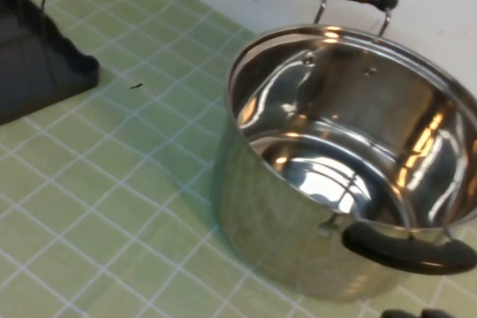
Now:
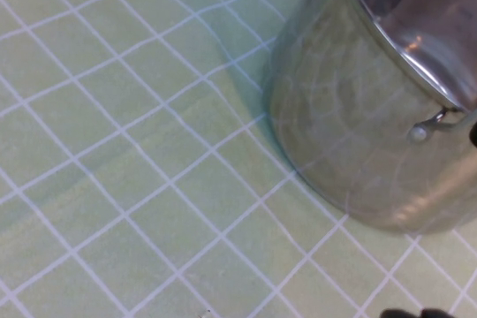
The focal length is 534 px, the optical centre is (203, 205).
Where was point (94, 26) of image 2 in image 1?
[68, 189]
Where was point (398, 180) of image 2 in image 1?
[327, 265]
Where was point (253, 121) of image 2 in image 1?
[210, 233]
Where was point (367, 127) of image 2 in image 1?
[289, 231]
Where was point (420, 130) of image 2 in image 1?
[323, 230]
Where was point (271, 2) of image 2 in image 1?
[209, 128]
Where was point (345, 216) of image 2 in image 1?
[301, 297]
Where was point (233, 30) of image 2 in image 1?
[181, 160]
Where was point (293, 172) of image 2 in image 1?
[250, 269]
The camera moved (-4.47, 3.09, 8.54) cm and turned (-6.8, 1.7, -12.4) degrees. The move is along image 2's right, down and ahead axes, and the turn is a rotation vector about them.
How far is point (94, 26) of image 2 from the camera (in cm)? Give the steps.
Match in image 1: (68, 189)
Lens distortion: small
Corrected for the turn = (68, 189) rotated by (6.8, -1.7, 12.4) degrees = (63, 94)
Parallax in y = 94 - 26 = 68 px
Pixels from centre = 94 - 205 = -111 px
Depth = (focal length * move down - pixels from centre * move ahead) / parallax = (534 * 3.09 - (-111) * 8.54) / 68 = (1650.06 - (-947.94)) / 68 = 2598 / 68 = 38.2 cm
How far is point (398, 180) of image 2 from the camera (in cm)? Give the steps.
Match in image 1: (327, 265)
Lens distortion: small
Corrected for the turn = (327, 265) rotated by (6.8, -1.7, 12.4) degrees = (301, 225)
Parallax in x = 301 - 398 = -97 px
Pixels from centre = 301 - 203 = 98 px
Depth = (focal length * move right - pixels from centre * move ahead) / parallax = (534 * (-4.47) - 98 * 8.54) / (-97) = (-2386.98 - 836.92) / (-97) = -3223.9 / (-97) = 33.2 cm
